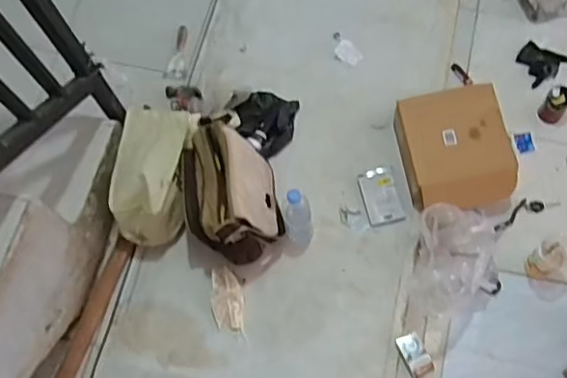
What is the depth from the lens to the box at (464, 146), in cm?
144.1
